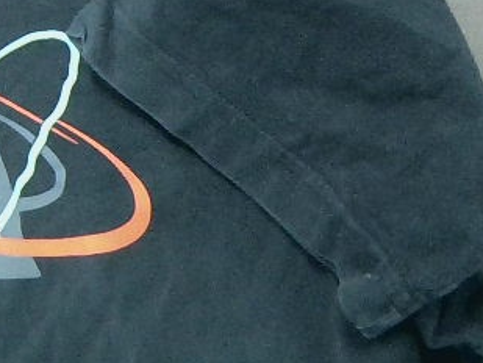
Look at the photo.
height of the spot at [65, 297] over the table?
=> 0.0 centimetres
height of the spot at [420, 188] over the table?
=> 2.6 centimetres
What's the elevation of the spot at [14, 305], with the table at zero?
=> 0.0 centimetres
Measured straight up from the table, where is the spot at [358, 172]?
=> 2.0 centimetres
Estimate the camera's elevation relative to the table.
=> 27.5 centimetres
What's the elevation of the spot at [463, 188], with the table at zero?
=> 2.8 centimetres
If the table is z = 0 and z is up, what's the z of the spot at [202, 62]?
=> 1.7 centimetres
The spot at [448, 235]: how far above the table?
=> 3.1 centimetres
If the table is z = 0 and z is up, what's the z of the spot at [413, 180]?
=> 2.5 centimetres
